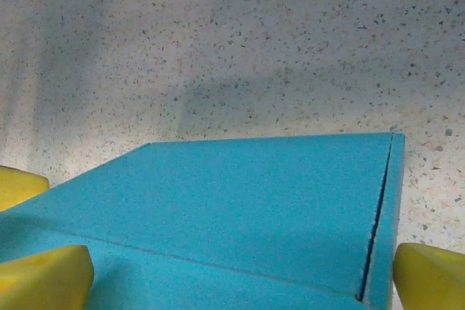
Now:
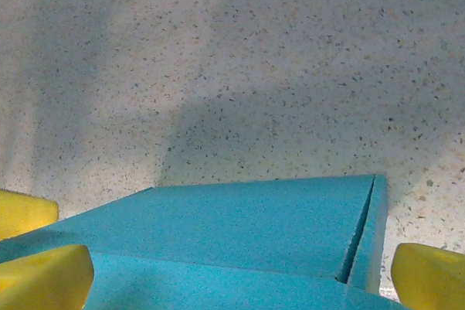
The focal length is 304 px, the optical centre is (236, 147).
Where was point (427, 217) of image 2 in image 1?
[442, 168]
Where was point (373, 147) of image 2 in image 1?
[391, 94]
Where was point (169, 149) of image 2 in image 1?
[175, 99]
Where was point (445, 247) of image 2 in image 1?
[458, 201]
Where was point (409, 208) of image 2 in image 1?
[424, 159]
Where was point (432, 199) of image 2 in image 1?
[449, 150]
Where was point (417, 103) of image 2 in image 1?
[442, 47]
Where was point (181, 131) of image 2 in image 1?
[188, 79]
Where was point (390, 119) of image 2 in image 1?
[411, 64]
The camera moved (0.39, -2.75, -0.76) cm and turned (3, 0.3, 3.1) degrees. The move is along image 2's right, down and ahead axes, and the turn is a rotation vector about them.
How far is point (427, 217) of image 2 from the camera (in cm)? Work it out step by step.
In image 1: (442, 168)
Lens distortion: small
With the camera's turn undone = (442, 168) rotated by (-3, -0.3, -3.1) degrees = (442, 173)
Parallax in y = 173 - 217 = -44 px
Pixels from centre = 173 - 147 = 26 px
Depth = (focal length * move down - pixels from centre * move ahead) / parallax = (304 * (-2.75) - 26 * (-0.76)) / (-44) = (-836 - (-19.76)) / (-44) = -816.24 / (-44) = 18.6 cm
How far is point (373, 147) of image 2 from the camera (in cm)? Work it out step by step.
In image 1: (391, 94)
Lens distortion: small
With the camera's turn undone = (391, 94) rotated by (-3, -0.3, -3.1) degrees = (385, 102)
Parallax in y = 102 - 147 = -45 px
Pixels from centre = 102 - 147 = -45 px
Depth = (focal length * move down - pixels from centre * move ahead) / parallax = (304 * (-2.75) - (-45) * (-0.76)) / (-45) = (-836 - 34.2) / (-45) = -870.2 / (-45) = 19.3 cm
